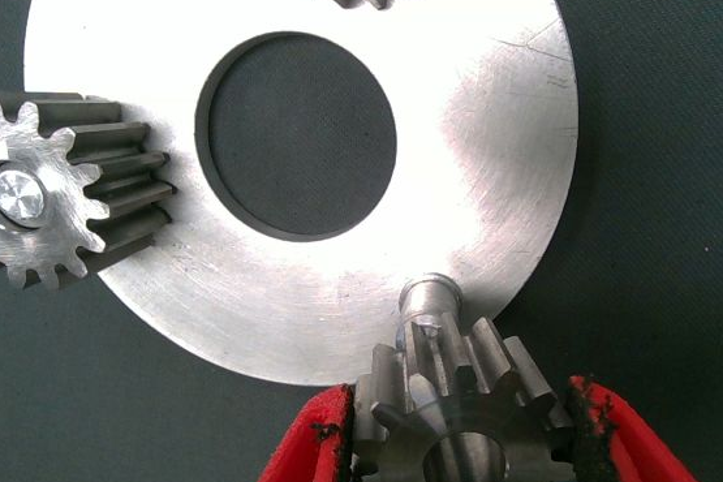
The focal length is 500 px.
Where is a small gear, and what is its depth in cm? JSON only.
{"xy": [77, 190], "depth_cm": 10.1}
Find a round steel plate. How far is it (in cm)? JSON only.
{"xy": [468, 57], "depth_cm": 11.6}
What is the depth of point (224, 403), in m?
0.15
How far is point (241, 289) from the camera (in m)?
0.14
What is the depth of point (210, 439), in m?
0.16
